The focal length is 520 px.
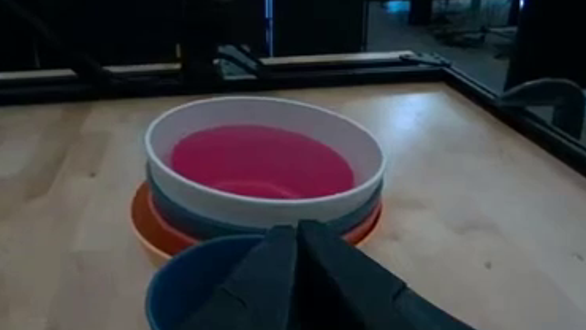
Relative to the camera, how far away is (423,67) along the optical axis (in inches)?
32.05

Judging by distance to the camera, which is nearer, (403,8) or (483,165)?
(483,165)

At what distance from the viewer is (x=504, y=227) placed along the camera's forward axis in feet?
1.412

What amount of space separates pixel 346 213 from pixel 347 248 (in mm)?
194

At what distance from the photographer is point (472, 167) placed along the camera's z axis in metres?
0.528

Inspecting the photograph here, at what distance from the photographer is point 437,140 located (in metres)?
0.587

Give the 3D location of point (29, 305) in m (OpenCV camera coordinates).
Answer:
(-0.175, 0.093, 0.327)

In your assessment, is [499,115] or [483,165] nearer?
[483,165]

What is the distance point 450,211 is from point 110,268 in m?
0.280

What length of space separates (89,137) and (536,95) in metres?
0.530

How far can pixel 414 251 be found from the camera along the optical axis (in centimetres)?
39.9

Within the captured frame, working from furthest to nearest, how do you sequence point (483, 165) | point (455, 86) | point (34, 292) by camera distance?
1. point (455, 86)
2. point (483, 165)
3. point (34, 292)

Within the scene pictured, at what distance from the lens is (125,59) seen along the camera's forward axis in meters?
1.132

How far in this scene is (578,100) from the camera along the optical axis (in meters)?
0.632

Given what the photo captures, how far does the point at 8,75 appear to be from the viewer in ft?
2.536

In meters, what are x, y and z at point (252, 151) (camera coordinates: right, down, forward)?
(-0.031, -0.010, 0.381)

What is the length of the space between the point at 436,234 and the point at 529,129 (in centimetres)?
25.5

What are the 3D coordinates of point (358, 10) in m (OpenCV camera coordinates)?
(0.358, -0.859, 2.902)

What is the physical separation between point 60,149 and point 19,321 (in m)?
0.273

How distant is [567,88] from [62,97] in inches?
25.38

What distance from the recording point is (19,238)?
1.295 ft

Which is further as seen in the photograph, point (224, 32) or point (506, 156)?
point (224, 32)

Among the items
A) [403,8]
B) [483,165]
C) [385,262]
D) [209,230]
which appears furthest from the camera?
[403,8]
